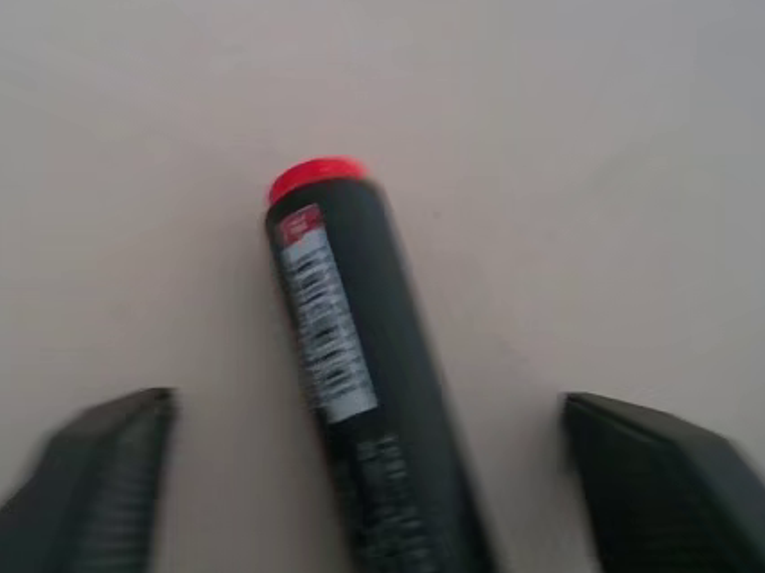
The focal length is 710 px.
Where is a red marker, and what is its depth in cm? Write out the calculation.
Position in the image: (365, 466)
Endpoints: (336, 502), (463, 463)
Apparent size = √((463 - 336)² + (502 - 463)²) = 133 px
Actual size ≈ 1.6 cm
Distance = focal length · actual size / apparent size = 710 · 1.6 / 133 = 8.5 cm
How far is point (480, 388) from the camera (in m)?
0.102
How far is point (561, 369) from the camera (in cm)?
10.1
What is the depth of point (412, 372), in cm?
8.7
